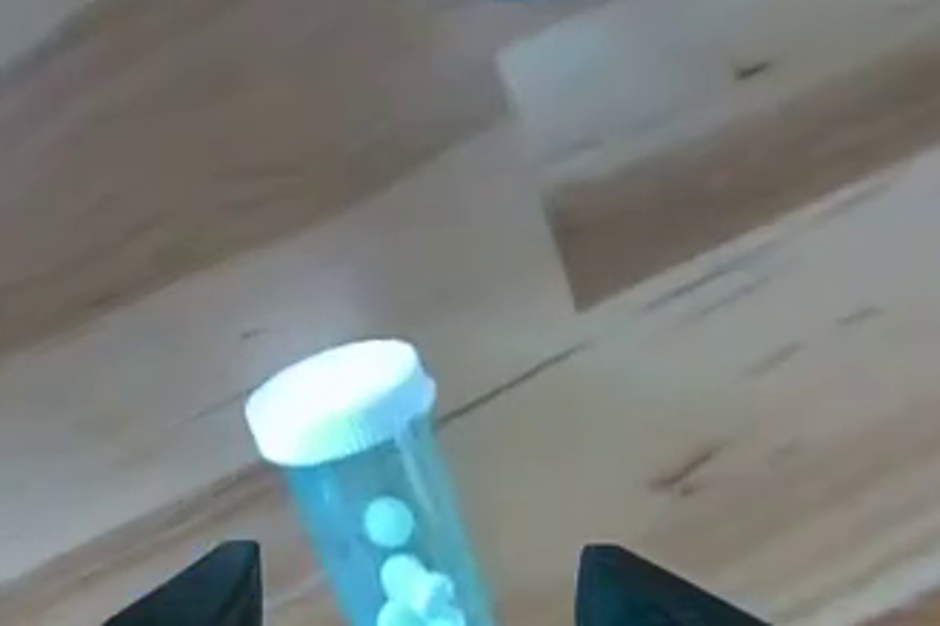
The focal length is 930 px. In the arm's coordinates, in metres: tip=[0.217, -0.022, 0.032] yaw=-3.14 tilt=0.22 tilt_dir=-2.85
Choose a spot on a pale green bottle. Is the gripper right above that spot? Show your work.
Pale green bottle: at (390, 550)
Where the gripper would land: (361, 475)
Gap right in the picture ≈ 0.005 m
Gap up in the picture ≈ -0.013 m
Picture right, in the arm's axes = (cos(yaw), sin(yaw)) = (cos(-3.14), sin(-3.14)) = (-1.000, -0.002)
Picture up, in the arm's axes = (-sin(yaw), cos(yaw)) = (0.002, -1.000)
Move = gap right × picture right + gap up × picture up = 0.005 × (-1.000, -0.002) + (-0.013) × (0.002, -1.000) = (-0.005, 0.013) m
Target = tip + move = (0.217, -0.022) + (-0.005, 0.013) = (0.212, -0.009) m
Length of the move = √((-0.005)² + 0.013²) = 0.014 m
Lined up (within 0.02 m)? 0.014 < 0.02, so yes
